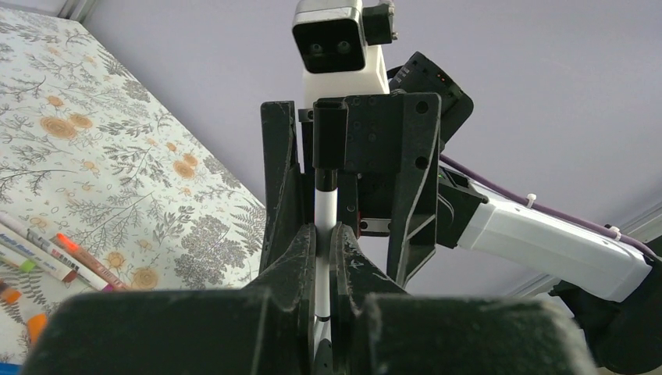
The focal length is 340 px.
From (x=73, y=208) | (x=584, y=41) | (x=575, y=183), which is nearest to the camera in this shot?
(x=73, y=208)

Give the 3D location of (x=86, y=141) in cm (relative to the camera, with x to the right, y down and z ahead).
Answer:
(-34.3, -6.8, 46.1)

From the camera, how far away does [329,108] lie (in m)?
0.119

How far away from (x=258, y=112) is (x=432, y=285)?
525mm

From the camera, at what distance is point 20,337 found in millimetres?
274

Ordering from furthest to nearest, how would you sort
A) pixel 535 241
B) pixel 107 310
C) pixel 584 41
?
pixel 584 41 → pixel 535 241 → pixel 107 310

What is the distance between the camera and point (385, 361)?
0.101ft

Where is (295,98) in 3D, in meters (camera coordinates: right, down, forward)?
(-0.073, -0.181, 0.659)

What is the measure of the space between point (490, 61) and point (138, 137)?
24.36 inches

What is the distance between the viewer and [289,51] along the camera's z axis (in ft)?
2.080

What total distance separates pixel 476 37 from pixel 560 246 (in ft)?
1.384

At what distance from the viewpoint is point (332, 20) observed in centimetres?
18.5

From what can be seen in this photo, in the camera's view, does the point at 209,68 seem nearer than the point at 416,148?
No

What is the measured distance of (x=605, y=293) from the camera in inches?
12.78

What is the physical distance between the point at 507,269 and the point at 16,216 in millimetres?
795

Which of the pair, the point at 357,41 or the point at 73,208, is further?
the point at 73,208

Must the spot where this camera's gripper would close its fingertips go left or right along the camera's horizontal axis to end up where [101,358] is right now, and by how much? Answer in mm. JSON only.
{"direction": "left", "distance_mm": 19}

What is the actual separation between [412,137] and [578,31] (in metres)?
0.570

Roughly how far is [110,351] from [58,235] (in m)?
0.412

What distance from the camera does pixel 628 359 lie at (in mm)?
331

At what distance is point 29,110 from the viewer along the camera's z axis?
1.396 ft

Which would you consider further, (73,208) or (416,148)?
(73,208)

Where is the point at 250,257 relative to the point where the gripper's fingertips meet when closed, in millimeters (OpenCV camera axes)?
(-136, 92, 412)

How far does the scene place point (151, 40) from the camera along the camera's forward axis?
65.9 centimetres

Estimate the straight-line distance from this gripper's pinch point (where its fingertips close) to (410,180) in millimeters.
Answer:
63

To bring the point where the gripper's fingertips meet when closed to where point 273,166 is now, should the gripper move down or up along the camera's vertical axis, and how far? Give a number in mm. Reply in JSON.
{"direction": "up", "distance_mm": 34}

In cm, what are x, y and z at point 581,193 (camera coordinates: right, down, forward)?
(47.6, 0.4, 63.5)
